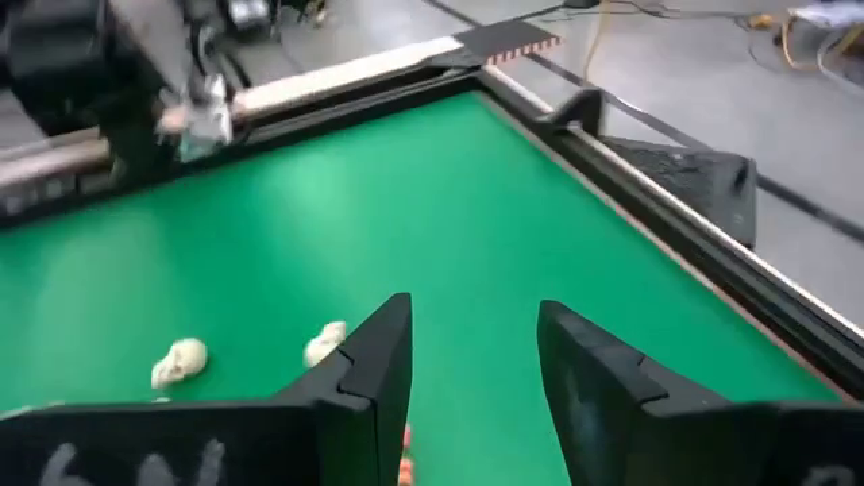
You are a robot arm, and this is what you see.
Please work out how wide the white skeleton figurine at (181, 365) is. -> 2.0 centimeters
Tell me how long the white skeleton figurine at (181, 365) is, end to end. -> 3.4 centimeters
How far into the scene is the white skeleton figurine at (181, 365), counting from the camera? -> 26.8 centimeters
